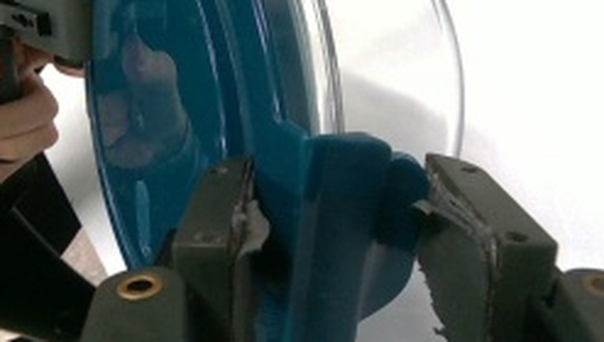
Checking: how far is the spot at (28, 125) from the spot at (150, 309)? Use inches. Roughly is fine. 10 inches
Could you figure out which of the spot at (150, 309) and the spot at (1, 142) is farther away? The spot at (1, 142) lies farther out.
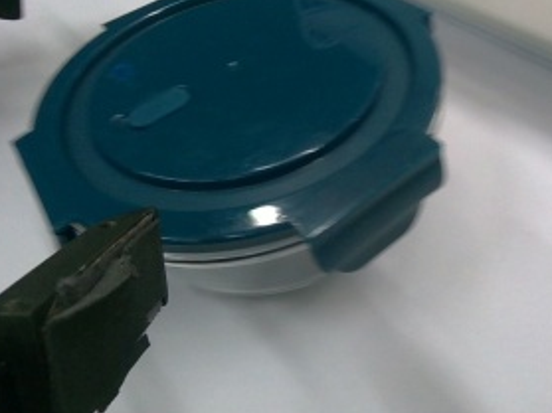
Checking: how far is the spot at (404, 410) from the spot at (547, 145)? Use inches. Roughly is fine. 6 inches
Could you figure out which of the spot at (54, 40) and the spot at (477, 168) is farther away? The spot at (54, 40) lies farther out.
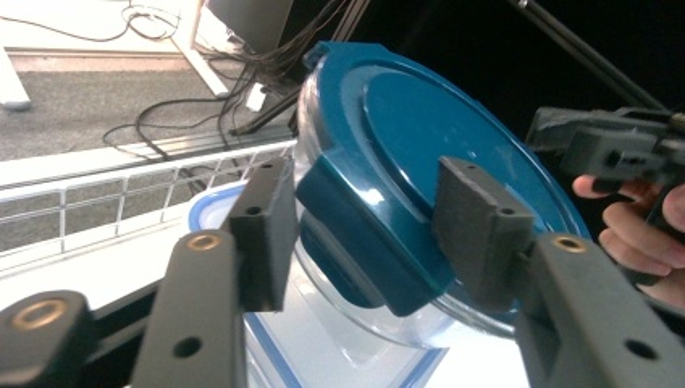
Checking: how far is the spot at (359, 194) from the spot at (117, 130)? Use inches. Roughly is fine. 57 inches
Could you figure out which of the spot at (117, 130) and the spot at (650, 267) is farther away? The spot at (117, 130) lies farther out.
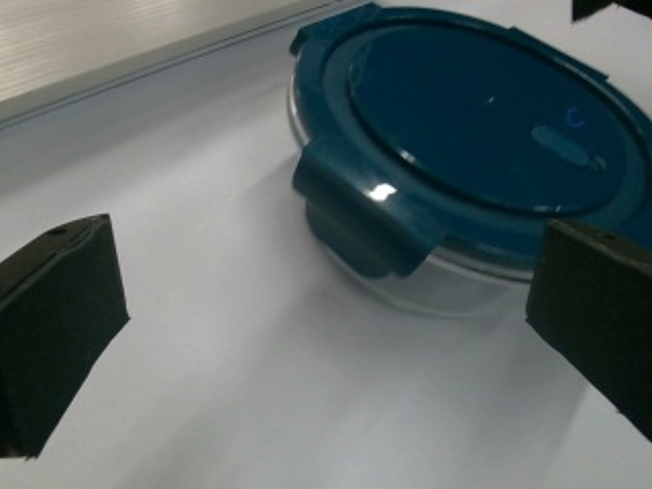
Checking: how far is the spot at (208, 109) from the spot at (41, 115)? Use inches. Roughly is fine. 3 inches
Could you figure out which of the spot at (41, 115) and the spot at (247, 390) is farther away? The spot at (41, 115) lies farther out.
